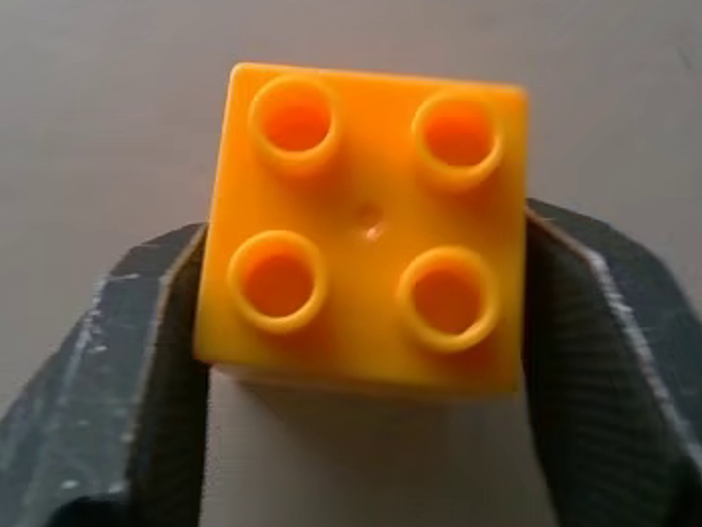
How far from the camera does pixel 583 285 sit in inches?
3.38

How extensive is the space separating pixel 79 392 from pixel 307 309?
0.02m

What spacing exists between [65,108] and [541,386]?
0.08m

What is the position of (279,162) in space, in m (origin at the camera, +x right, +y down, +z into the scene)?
(-0.008, -0.011, 0.082)

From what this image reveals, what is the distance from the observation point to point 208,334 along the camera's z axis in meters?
0.09

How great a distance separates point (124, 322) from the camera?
0.254ft

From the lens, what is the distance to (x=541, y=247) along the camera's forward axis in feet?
0.31

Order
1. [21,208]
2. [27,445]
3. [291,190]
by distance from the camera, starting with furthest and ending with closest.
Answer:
[21,208]
[291,190]
[27,445]

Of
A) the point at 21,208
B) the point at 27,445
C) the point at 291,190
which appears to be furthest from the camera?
the point at 21,208

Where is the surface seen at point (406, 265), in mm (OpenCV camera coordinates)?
(5, 0, 81)

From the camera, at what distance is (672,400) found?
0.07 m

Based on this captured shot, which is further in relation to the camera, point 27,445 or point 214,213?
point 214,213

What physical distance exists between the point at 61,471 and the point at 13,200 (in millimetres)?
65

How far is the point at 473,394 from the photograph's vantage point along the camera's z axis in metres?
0.09

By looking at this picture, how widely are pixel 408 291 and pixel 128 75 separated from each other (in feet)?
0.21

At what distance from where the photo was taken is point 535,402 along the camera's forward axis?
3.85 inches

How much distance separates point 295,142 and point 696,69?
2.85 inches

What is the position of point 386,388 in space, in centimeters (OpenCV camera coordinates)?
(0.3, 1.2, 8.2)

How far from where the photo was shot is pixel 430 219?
8.3 centimetres

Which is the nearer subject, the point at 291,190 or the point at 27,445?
the point at 27,445

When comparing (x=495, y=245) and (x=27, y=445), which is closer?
(x=27, y=445)

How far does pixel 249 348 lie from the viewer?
0.272ft
